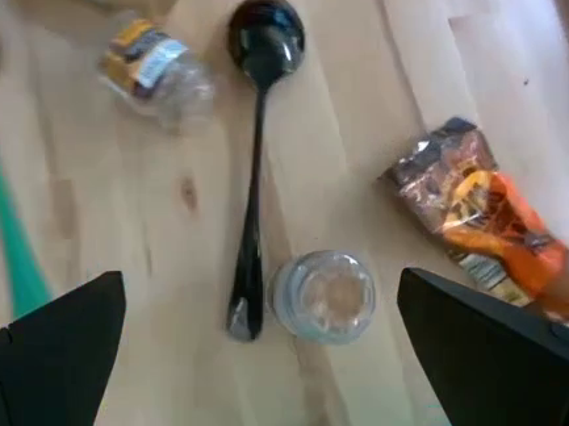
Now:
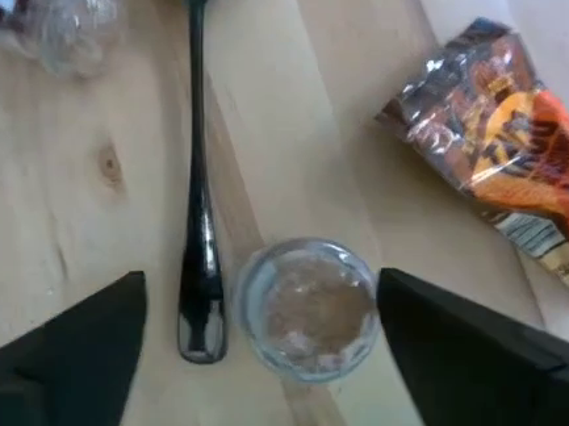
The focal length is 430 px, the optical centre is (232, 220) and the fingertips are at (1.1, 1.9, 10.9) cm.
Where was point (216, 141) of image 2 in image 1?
[264, 183]
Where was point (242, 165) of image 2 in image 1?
[283, 201]
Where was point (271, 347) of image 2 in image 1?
[306, 315]
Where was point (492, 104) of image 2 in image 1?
[460, 177]
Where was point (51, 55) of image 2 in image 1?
[168, 117]
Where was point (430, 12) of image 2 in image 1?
[422, 109]
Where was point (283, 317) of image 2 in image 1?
[314, 295]
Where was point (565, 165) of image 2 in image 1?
[507, 223]
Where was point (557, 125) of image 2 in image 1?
[505, 195]
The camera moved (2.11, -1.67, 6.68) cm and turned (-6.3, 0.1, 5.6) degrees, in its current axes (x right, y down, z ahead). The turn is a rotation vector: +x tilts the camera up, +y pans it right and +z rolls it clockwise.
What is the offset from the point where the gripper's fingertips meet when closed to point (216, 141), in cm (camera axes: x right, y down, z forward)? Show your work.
Same point in image 1: (264, 183)
Lens distortion: small
Corrected for the turn = (264, 183) rotated by (6.3, -0.1, -5.6) degrees = (258, 132)
Disparity in x = 258 - 216 = 42 px
Pixels from centre = 258 - 232 = 26 px
Depth = (focal length * move right - pixels from centre * move ahead) / disparity = (430 * 2.11 - 26 * 6.68) / 42 = (907.3 - 173.68) / 42 = 733.62 / 42 = 17.5 cm
Right of the camera = (x - centre x) * depth / focal length = (216 - 232) * 17.5 / 430 = -0.7 cm
Down from the camera = (y - centre y) * depth / focal length = (141 - 220) * 17.5 / 430 = -3.2 cm
Offset = (right, down, depth) - fingertips = (-0.7, -3.2, 17.5) - (1.1, 1.9, 10.9) = (-1.8, -5.1, 6.6) cm
Would the fingertips close on that exact spot? no
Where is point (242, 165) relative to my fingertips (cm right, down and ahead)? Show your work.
Same point in image 1: (283, 201)
Lens distortion: small
Corrected for the turn = (283, 201) rotated by (6.3, -0.1, -5.6) degrees = (278, 148)
Disparity in x = 278 - 242 = 36 px
Pixels from centre = 278 - 232 = 46 px
Depth = (focal length * move right - pixels from centre * move ahead) / disparity = (430 * 2.11 - 46 * 6.68) / 36 = (907.3 - 307.28) / 36 = 600.02 / 36 = 16.7 cm
Right of the camera = (x - centre x) * depth / focal length = (242 - 232) * 16.7 / 430 = 0.4 cm
Down from the camera = (y - centre y) * depth / focal length = (165 - 220) * 16.7 / 430 = -2.1 cm
Offset = (right, down, depth) - fingertips = (0.4, -2.1, 16.7) - (1.1, 1.9, 10.9) = (-0.7, -4.0, 5.8) cm
Would the fingertips close on that exact spot? no
